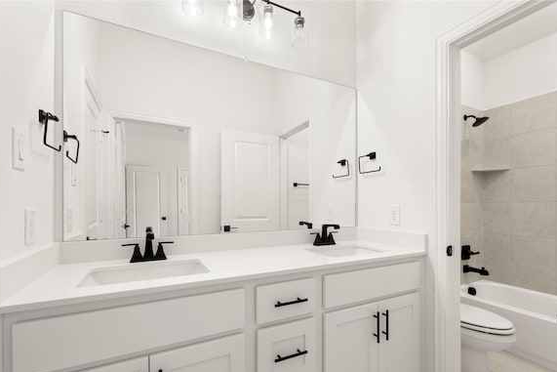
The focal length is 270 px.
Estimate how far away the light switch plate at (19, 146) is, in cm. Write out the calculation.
Opposite edges: (17, 129), (18, 170)
True size ≈ 12.9 cm
Apparent size = √((18 − 17)² + (170 − 129)²) = 41 px
Distance from the camera = focal length × true size / apparent size = 270 × 12.9 / 41 = 85.0 cm
